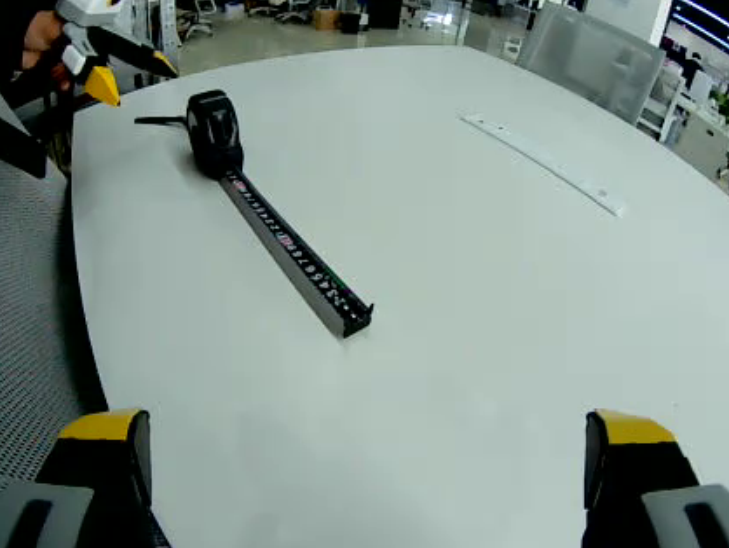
Q: Distance, the surface at (370, 454) to the surface at (109, 318) (inches)?
A: about 8.6 inches
Q: Camera-to-surface at (590, 145) range (inches)?
A: about 23.5 inches
Q: Camera distance of the surface at (370, 454) (inches)?
A: about 8.1 inches
Q: Find the distance between the surface at (459, 61) and the camera. Report lengths in inches.
A: about 34.6 inches
